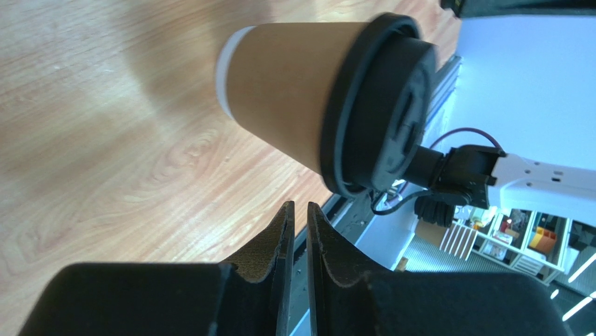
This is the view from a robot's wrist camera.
(1) Along the gripper's axis, how far is the coffee at 293,91 ahead of the jaws? (in inches) Digits only.
Solution: 1.3
(2) Would the tool's pointing direction hit within 0.8 in of the coffee at 293,91? Answer yes or no.
Solution: No
